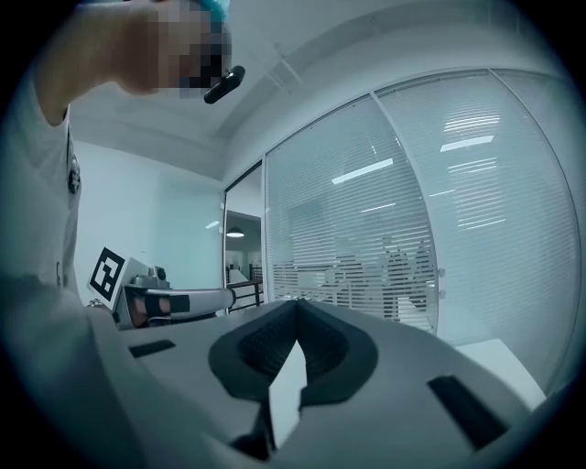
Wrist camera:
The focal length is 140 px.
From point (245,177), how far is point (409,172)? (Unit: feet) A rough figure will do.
5 ft
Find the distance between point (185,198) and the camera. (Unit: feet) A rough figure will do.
5 ft
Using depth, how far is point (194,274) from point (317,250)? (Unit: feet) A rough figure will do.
5 ft
